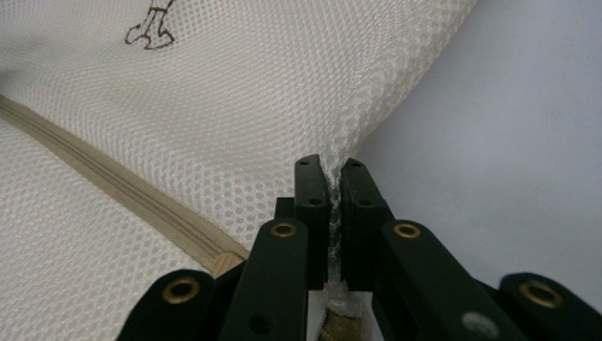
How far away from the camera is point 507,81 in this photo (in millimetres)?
137

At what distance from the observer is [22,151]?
0.592 ft

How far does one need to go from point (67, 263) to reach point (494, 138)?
18.6 centimetres

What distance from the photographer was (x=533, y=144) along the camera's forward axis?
0.121 m

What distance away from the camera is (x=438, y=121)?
13.3 cm

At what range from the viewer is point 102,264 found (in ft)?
0.402

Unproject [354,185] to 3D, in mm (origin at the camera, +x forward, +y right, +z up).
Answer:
(82, 14, -4)

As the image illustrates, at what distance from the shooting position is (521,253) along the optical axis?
10.3 centimetres

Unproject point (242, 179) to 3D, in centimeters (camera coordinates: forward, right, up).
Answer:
(12.3, -2.3, -0.4)

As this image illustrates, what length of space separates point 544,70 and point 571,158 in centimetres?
4.6

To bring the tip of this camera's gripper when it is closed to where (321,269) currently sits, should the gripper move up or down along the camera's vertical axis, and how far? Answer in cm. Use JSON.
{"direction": "down", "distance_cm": 1.9}

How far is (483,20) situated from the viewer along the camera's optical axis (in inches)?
6.22

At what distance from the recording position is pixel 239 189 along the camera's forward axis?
11.7cm

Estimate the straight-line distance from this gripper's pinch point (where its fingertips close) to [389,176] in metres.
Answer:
0.030

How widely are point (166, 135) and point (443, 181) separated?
0.134m

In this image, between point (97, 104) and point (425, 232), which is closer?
point (425, 232)

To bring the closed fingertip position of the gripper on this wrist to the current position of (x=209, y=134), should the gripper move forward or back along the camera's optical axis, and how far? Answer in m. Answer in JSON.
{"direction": "forward", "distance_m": 0.048}

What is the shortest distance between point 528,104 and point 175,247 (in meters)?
0.155

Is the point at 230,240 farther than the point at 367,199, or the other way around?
the point at 230,240

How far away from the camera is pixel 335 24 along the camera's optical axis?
167 millimetres

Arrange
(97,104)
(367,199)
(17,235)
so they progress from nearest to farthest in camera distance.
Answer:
(367,199) → (17,235) → (97,104)

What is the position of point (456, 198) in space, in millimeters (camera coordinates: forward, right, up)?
(116, 59, -11)

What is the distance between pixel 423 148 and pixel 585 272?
0.212ft

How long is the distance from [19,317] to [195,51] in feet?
0.522

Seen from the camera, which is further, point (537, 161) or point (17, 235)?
point (17, 235)

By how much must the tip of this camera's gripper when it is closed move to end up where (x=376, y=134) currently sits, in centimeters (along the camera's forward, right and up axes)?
(2.2, 2.4, 2.2)

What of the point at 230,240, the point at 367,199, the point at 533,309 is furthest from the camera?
the point at 230,240
